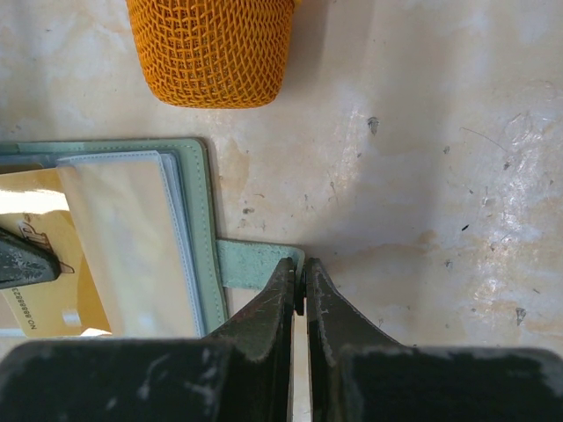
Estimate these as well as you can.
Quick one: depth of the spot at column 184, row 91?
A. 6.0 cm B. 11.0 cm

B

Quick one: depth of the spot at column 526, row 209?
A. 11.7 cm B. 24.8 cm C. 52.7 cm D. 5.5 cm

A

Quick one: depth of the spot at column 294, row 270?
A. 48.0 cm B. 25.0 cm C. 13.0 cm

C

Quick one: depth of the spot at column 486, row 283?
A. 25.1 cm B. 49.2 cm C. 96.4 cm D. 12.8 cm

D

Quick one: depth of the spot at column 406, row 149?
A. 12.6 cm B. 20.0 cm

A

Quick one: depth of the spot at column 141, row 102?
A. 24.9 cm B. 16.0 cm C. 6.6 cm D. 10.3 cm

B

